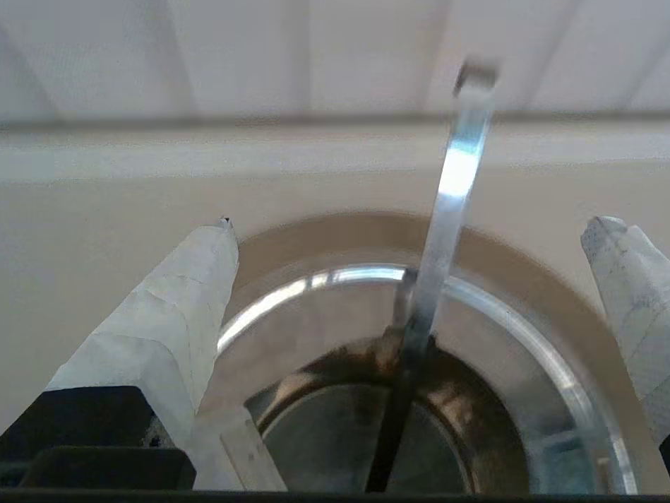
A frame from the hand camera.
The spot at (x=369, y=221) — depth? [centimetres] 30.1 cm from the camera.
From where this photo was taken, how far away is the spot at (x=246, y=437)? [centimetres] Depth: 23.3 cm.
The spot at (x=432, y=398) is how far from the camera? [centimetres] About 24.9 cm from the camera.
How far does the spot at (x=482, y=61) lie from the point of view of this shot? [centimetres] Maybe 28.5 cm.
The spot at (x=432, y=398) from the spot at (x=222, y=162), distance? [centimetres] My estimate is 20.2 cm.
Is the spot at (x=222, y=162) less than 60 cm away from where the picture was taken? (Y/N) Y
